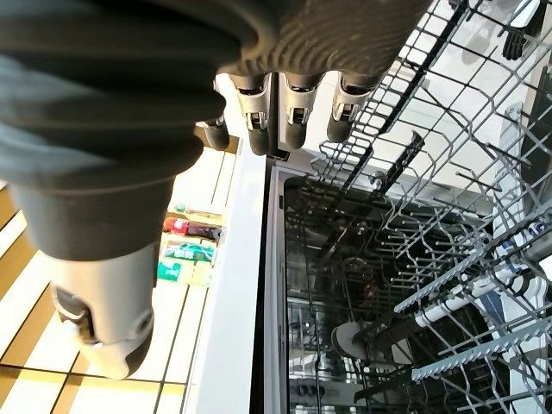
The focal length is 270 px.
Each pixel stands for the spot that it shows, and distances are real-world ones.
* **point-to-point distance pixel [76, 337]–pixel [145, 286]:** 0.022 m
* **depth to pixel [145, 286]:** 0.076 m
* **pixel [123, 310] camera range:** 0.074 m
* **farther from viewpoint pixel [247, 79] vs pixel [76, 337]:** Pixel [247, 79]
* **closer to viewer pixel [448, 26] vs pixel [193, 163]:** Pixel [193, 163]
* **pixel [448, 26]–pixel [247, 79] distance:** 0.266 m
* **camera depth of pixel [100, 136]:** 0.048 m
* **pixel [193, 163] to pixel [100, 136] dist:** 0.020 m
